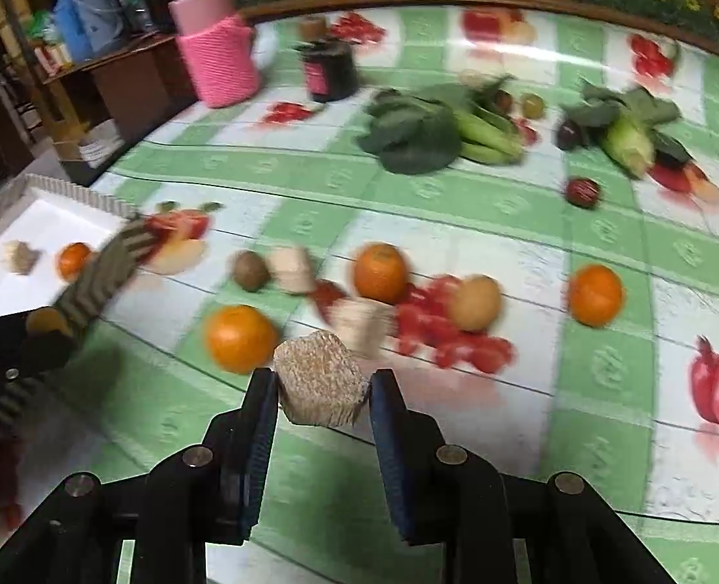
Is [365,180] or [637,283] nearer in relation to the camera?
[637,283]

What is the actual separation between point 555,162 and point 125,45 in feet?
5.195

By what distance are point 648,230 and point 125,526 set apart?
0.305 metres

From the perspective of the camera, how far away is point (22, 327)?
14.6 centimetres

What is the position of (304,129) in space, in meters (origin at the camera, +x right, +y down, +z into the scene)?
(-0.049, -0.150, 0.347)

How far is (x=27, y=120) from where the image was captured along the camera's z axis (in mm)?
2920

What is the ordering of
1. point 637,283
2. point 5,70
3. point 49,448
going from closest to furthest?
1. point 49,448
2. point 637,283
3. point 5,70

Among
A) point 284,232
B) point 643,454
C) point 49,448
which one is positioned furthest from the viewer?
point 284,232

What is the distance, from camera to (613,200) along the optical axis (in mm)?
241

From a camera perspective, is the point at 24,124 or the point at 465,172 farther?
the point at 24,124

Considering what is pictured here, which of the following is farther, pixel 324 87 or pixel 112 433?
pixel 324 87

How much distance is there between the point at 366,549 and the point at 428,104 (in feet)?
0.976

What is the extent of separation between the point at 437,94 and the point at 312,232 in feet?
0.544

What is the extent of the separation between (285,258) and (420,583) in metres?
0.167

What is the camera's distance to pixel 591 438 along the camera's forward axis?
0.487ft

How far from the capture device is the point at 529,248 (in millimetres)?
222

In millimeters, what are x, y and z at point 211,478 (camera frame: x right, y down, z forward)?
(-30, 39, 72)

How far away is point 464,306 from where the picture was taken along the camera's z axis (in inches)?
7.07

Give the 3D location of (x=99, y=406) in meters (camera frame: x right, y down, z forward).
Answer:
(-0.143, 0.066, 0.183)

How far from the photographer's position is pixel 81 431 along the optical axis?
0.172 metres

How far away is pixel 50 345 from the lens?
0.148 metres

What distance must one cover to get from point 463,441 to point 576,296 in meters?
0.088

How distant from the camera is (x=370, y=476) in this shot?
154 millimetres
